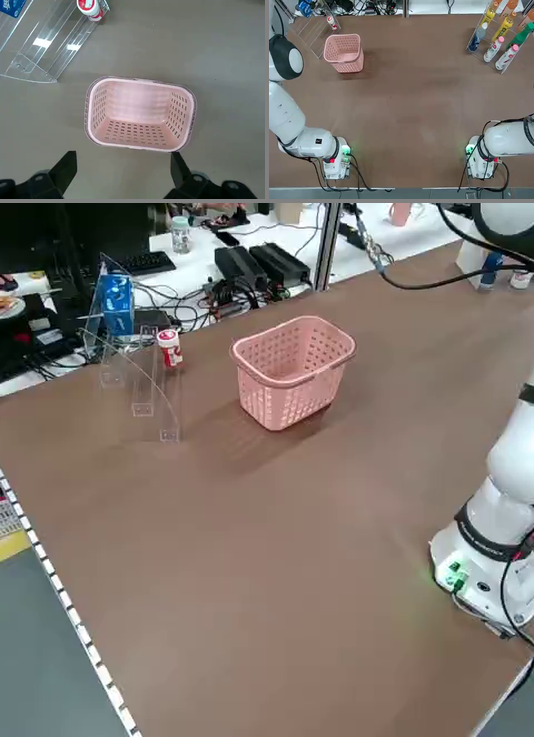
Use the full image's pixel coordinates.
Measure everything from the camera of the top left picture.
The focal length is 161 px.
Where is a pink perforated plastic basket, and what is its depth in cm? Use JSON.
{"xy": [139, 117], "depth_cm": 61.6}
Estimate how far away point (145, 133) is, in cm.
55.0
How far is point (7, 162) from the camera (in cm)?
65.4
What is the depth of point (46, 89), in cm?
59.4
